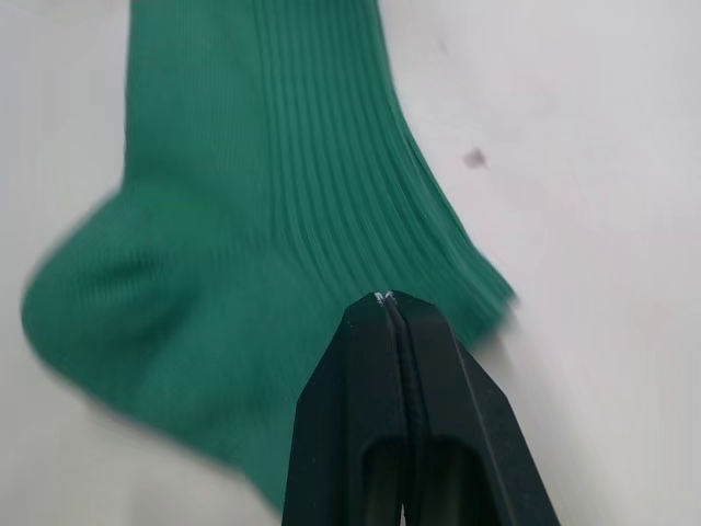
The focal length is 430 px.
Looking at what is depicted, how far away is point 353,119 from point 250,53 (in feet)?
0.139

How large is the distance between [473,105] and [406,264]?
66mm

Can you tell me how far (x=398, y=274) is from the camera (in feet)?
0.351

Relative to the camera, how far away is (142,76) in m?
0.133

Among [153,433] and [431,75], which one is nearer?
[153,433]

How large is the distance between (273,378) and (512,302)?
0.205 ft

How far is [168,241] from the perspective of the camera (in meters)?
0.110

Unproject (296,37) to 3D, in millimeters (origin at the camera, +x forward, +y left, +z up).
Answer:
(139, 17, 74)

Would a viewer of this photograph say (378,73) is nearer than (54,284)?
No

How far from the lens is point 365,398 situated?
6.1 cm

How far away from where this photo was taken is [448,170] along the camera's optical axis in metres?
0.130

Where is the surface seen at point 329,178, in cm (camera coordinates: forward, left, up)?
(12.2, 0.5, 2.5)

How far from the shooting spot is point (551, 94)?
142mm

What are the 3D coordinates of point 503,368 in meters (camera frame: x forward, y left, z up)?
(0.107, -0.039, -0.026)

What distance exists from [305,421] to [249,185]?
2.98 inches

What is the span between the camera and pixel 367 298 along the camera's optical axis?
9.9cm

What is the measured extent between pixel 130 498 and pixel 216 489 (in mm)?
20

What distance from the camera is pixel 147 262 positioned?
0.345 ft

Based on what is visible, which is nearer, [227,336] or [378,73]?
[227,336]

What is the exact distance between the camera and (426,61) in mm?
146

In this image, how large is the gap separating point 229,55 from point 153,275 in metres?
0.078
